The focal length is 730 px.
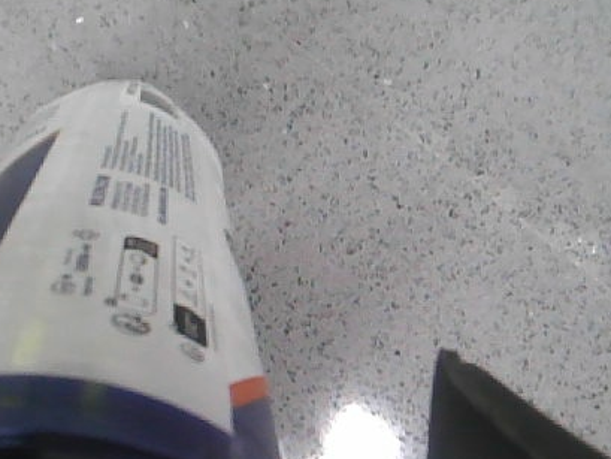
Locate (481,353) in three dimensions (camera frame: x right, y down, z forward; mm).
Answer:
(72, 51, 303)

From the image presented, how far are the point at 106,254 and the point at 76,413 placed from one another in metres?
0.05

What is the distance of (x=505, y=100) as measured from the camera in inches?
12.83

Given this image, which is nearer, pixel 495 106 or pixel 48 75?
pixel 48 75

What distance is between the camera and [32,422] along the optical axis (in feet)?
0.27

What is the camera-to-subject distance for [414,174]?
0.31 metres

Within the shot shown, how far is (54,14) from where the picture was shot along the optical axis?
309mm

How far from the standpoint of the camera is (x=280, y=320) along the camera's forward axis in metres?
0.30

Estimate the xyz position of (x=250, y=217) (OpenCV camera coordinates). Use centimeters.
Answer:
(-2.3, -0.5, 30.2)

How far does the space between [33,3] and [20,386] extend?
0.26m

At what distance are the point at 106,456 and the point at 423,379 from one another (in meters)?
0.23

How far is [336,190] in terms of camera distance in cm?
30.9

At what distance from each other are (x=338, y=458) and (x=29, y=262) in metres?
0.19

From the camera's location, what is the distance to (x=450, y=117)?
0.32 metres

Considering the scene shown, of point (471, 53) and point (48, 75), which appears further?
point (471, 53)

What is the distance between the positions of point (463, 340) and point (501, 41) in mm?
133

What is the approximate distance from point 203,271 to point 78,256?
2.6cm

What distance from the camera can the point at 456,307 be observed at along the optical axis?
306mm

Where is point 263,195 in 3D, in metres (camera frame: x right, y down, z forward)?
(-0.017, -0.014, 0.304)

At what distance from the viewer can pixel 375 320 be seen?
0.30 metres
